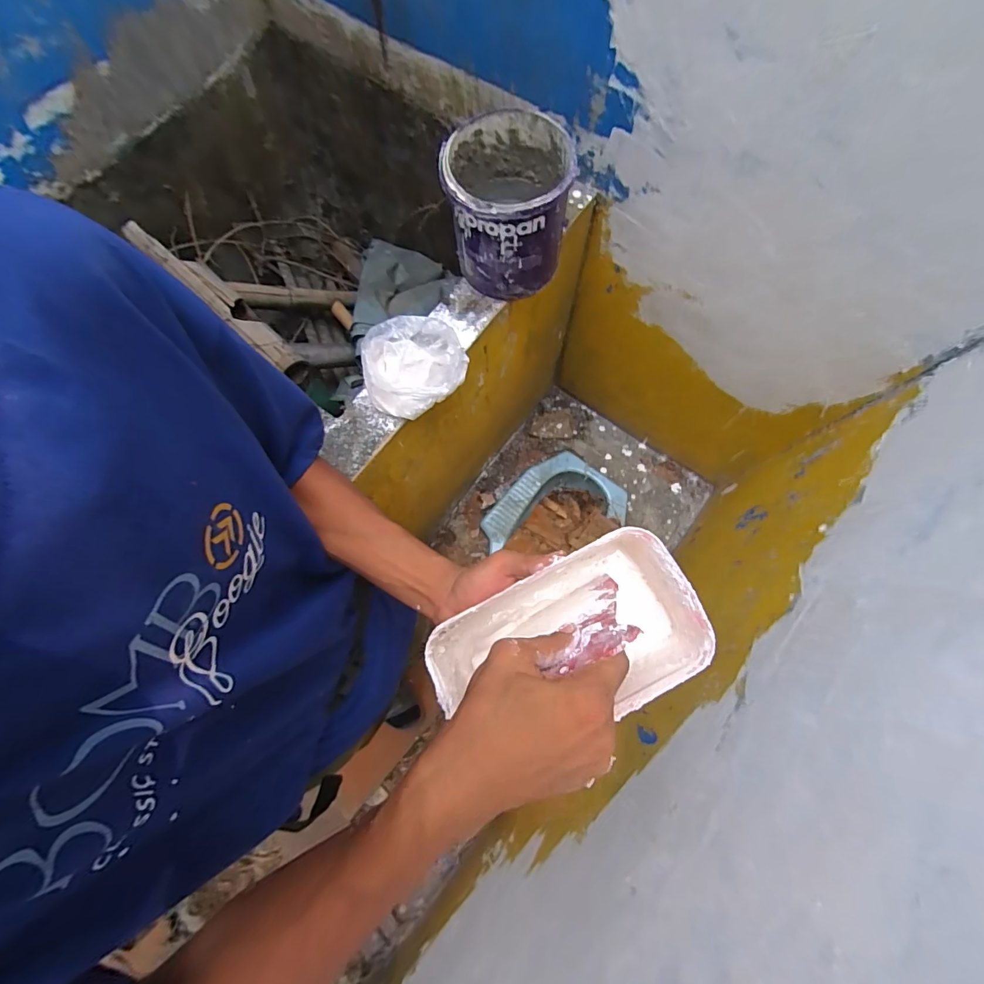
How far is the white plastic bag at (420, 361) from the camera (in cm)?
70.1
